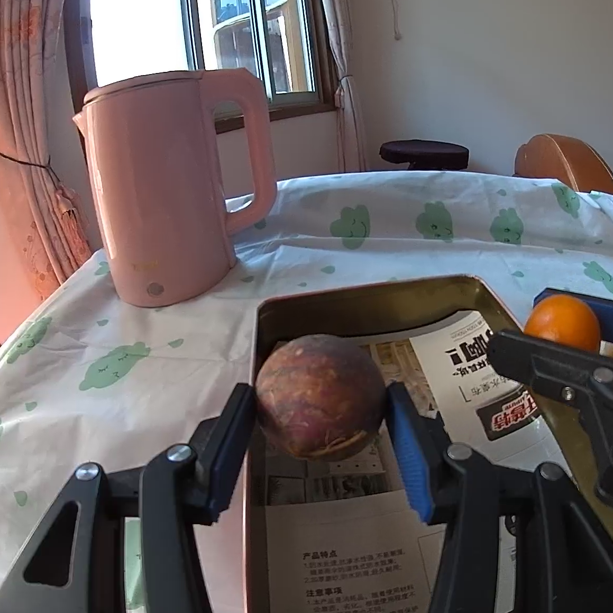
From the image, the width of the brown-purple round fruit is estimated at 4 cm.
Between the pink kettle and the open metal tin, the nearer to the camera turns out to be the open metal tin.
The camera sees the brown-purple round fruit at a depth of 10 cm.
